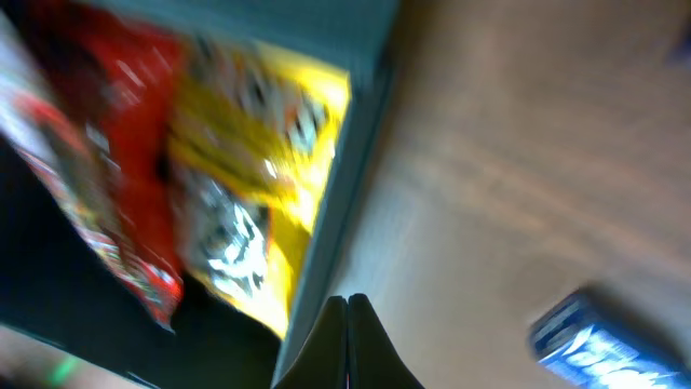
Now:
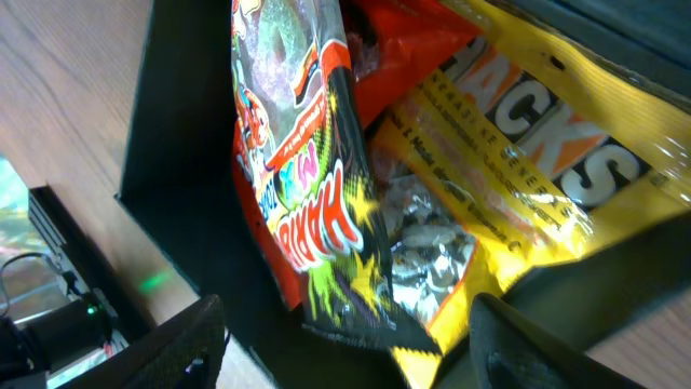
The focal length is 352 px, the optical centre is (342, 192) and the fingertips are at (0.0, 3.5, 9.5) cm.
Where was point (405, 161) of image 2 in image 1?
[189, 162]
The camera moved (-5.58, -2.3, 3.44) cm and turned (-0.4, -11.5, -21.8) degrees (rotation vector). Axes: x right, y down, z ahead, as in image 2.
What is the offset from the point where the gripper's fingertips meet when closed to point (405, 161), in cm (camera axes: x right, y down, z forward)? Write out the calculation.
Match in image 1: (189, 162)
Lens distortion: small
Corrected for the turn = (189, 162) rotated by (0.4, 11.5, 21.8) degrees = (286, 123)
Disparity in x = 286 - 405 = -119 px
Pixels from centre = 286 - 342 = -56 px
Depth = (focal length * move right - pixels from centre * move ahead) / disparity = (352 * (-5.58) - (-56) * 3.44) / (-119) = (-1964.16 - (-192.64)) / (-119) = -1771.52 / (-119) = 14.9 cm
Right of the camera = (x - centre x) * depth / focal length = (405 - 342) * 14.9 / 352 = 2.7 cm
Down from the camera = (y - centre y) * depth / focal length = (161 - 192) * 14.9 / 352 = -1.3 cm
From the fingertips = (right, down, depth) - fingertips = (2.7, -1.3, 14.9) - (0.0, 3.5, 9.5) = (2.7, -4.8, 5.4) cm
Between the fingers? no
